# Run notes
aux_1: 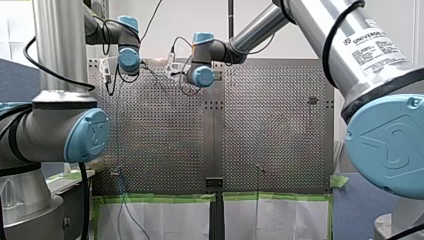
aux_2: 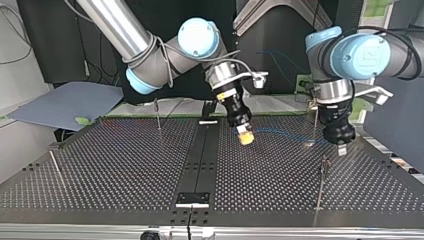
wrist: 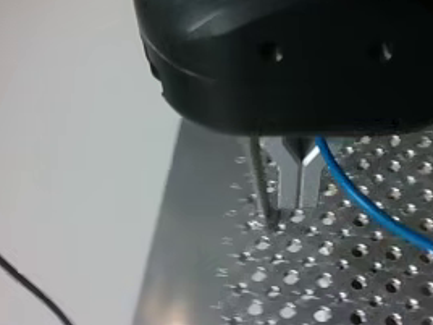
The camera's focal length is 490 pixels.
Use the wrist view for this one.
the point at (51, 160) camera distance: 36.8 centimetres
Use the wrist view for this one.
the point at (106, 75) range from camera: 40.2 centimetres
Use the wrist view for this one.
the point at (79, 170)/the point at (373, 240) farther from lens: the point at (79, 170)
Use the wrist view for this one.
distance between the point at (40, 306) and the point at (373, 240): 21.1 centimetres
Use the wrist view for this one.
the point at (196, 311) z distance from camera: 29.5 centimetres
